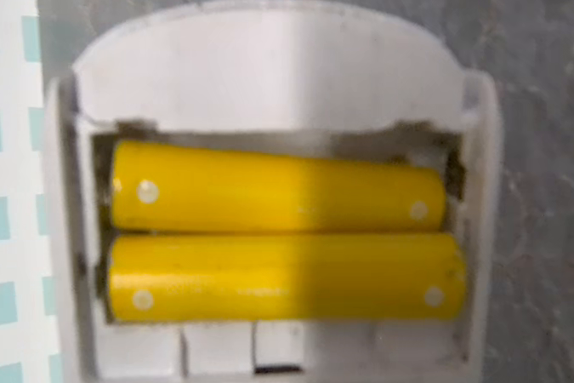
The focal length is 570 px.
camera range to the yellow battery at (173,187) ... 7.0 centimeters.
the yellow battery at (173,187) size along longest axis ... 4.2 centimeters.
